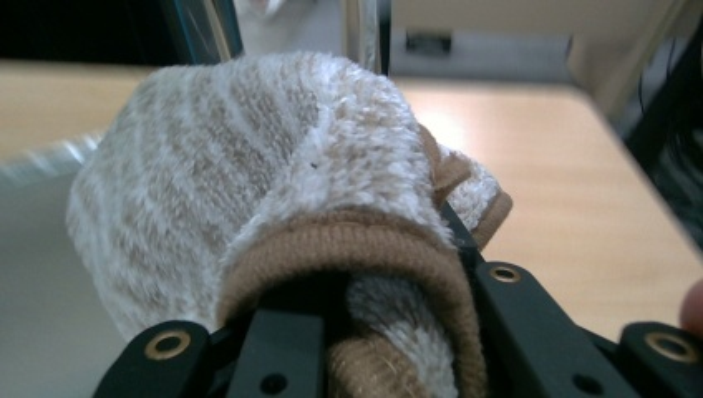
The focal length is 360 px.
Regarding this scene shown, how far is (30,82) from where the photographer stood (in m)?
0.46

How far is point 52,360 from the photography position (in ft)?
0.65

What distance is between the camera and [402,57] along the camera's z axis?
6.870 ft

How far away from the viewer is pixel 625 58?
1496mm

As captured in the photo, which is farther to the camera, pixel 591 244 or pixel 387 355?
pixel 591 244

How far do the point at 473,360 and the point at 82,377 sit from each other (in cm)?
21.7

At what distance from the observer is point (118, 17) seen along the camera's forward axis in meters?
1.21

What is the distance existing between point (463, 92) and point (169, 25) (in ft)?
4.11

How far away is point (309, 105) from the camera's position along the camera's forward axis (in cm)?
8.5

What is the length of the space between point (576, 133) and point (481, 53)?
2002 millimetres

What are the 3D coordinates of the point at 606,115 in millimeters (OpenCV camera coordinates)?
(1157, -378, 1621)

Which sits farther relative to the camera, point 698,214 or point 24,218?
point 698,214

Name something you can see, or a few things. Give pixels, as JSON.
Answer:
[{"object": "fluffy white-and-tan striped cloth", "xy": [274, 174]}]

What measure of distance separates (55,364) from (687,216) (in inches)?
61.91

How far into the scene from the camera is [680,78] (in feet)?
3.64

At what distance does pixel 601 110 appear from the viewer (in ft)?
5.41

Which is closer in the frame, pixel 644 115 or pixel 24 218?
pixel 24 218

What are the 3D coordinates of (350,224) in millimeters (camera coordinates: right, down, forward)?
(0, 5, 66)
